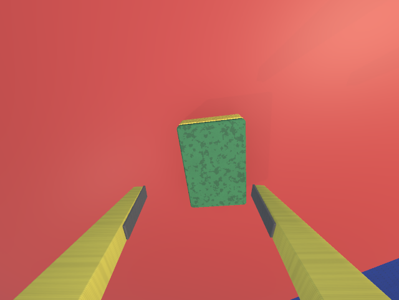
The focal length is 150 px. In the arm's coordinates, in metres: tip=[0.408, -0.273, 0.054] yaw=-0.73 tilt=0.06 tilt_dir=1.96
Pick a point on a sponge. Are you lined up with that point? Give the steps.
Sponge: at (214, 159)
Going straight down, the gripper lands at: (201, 154)
Error right in the image ≈ 0.010 m
Error up in the image ≈ -0.006 m
Image right, in the arm's axes = (cos(yaw), sin(yaw)) = (cos(-0.73), sin(-0.73)) = (0.745, -0.667)
Image up, in the arm's axes = (-sin(yaw), cos(yaw)) = (0.667, 0.745)
Move = error right * image right + error up * image up = 0.010 * (0.745, -0.667) + (-0.006) * (0.667, 0.745) = (0.003, -0.011) m
Target = tip + move = (0.408, -0.273) + (0.003, -0.011) = (0.411, -0.284) m
Distance to move = sqrt(0.003^2 + (-0.011)^2) = 0.011 m
Lined up (within 0.02 m)? 0.011 < 0.02, so yes
